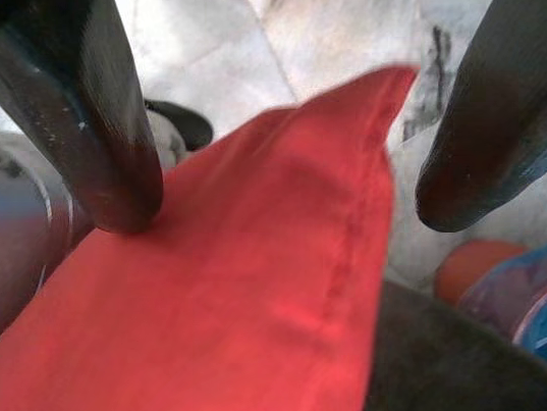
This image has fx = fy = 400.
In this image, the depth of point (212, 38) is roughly 64.0cm.
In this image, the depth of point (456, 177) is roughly 8.4cm.
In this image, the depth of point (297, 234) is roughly 8.4cm.
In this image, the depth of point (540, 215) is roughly 84.6cm.
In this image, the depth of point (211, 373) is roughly 7.4cm.
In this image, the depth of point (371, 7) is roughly 68.1cm.
